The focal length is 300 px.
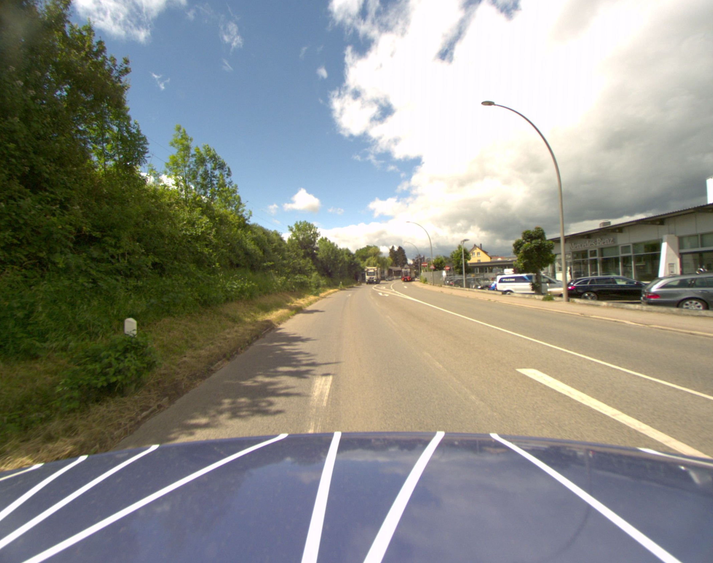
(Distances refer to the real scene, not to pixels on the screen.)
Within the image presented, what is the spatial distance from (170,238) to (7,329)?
6.06 m

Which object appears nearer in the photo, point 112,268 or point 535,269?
point 112,268

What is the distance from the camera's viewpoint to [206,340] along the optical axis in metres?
7.41

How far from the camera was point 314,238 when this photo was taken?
127 feet

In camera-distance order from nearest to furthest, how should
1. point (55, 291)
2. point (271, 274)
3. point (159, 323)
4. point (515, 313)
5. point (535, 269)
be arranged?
point (55, 291) → point (159, 323) → point (515, 313) → point (271, 274) → point (535, 269)

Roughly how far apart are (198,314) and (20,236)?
4.44 m

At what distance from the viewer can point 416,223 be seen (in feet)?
154

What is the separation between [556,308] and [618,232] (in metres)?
19.4

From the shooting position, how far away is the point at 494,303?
17.8 metres

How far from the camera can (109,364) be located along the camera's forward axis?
330cm

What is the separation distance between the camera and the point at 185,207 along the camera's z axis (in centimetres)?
1349

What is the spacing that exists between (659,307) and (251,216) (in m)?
21.3

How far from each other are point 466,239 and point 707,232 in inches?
593

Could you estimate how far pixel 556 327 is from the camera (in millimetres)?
9553

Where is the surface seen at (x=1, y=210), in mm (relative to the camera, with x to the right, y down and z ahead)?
(-6137, -1223, 4836)

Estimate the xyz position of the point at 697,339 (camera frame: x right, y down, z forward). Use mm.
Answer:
(7998, 1383, 7752)

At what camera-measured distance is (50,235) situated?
17.0 feet

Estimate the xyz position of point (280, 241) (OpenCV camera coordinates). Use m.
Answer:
(-6.93, -3.58, 26.72)

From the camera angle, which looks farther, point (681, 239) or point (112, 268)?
point (681, 239)

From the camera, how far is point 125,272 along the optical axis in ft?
22.1

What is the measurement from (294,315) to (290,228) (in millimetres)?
28670

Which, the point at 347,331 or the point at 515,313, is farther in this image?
the point at 515,313

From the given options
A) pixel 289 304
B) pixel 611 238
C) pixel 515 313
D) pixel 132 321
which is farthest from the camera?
pixel 611 238
